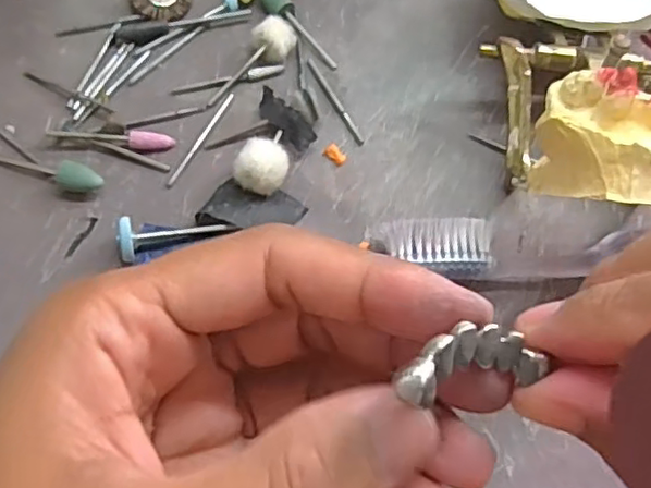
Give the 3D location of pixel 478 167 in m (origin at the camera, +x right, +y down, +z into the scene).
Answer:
(0.058, -0.029, 0.251)

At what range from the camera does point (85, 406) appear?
13.0cm

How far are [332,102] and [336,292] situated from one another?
0.466 feet

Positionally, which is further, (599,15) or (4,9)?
(4,9)

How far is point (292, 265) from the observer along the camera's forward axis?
0.446 ft

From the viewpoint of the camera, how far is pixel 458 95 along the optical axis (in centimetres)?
26.5

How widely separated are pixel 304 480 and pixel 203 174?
15.0 cm

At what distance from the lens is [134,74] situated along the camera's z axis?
26.3 cm

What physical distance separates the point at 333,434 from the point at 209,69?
18.3 centimetres

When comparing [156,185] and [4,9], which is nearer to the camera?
[156,185]

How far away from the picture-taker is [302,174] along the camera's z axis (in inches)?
9.76

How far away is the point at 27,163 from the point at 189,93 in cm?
6.3

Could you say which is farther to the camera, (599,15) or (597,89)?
(599,15)

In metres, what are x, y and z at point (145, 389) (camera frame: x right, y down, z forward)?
(-0.036, 0.029, 0.143)

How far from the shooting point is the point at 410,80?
267 mm

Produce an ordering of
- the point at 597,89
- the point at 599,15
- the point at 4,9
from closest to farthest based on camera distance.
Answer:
the point at 597,89 → the point at 599,15 → the point at 4,9

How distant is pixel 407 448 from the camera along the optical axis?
12.8cm

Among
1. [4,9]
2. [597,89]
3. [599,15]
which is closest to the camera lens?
[597,89]

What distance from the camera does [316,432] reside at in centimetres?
12.3

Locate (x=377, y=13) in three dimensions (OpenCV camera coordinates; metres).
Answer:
(0.022, -0.098, 0.282)

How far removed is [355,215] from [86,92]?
11.2cm

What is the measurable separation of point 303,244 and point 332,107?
134 mm

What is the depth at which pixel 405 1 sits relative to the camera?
28.6 centimetres
